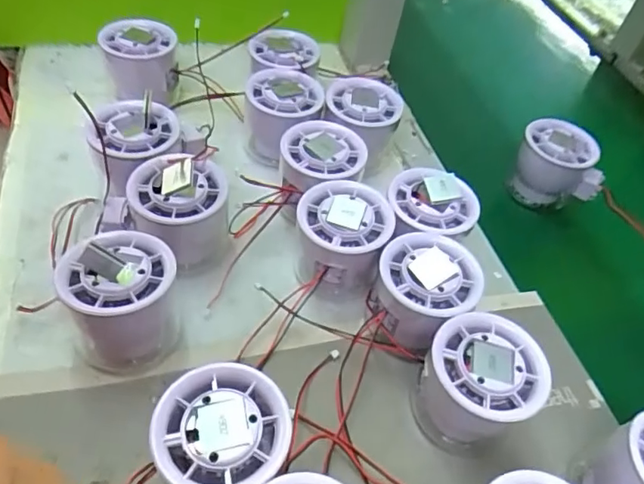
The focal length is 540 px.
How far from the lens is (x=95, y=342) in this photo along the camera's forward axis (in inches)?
11.52

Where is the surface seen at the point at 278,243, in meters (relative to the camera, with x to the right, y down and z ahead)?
(-0.030, 0.001, 0.375)

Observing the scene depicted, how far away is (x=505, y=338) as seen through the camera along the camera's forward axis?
0.912 ft

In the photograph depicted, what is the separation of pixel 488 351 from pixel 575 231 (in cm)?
23.3

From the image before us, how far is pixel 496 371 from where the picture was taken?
0.266m

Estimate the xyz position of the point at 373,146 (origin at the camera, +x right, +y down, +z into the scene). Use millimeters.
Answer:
(40, -73, 415)

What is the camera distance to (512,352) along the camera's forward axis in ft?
0.887

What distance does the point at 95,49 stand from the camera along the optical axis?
0.478 m

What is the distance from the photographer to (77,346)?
0.300m

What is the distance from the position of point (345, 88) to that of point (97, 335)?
0.812 feet

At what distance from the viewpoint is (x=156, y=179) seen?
0.324 m

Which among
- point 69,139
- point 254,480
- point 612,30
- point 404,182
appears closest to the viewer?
point 254,480

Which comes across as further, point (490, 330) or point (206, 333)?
point (206, 333)

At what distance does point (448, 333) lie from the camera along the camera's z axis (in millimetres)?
276

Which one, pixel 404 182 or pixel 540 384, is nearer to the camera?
pixel 540 384

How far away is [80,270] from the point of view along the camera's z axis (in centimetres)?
27.7

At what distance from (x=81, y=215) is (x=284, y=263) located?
0.478ft

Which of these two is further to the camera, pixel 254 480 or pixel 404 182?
pixel 404 182

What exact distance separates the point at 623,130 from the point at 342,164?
481mm

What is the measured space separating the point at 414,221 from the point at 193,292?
0.142 metres

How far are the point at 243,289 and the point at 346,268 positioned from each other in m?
0.075

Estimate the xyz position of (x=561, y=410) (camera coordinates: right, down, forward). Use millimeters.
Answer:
(139, 98, 315)

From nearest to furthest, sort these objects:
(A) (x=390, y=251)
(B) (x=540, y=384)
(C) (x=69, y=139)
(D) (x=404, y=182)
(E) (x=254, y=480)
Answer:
(E) (x=254, y=480), (B) (x=540, y=384), (A) (x=390, y=251), (D) (x=404, y=182), (C) (x=69, y=139)
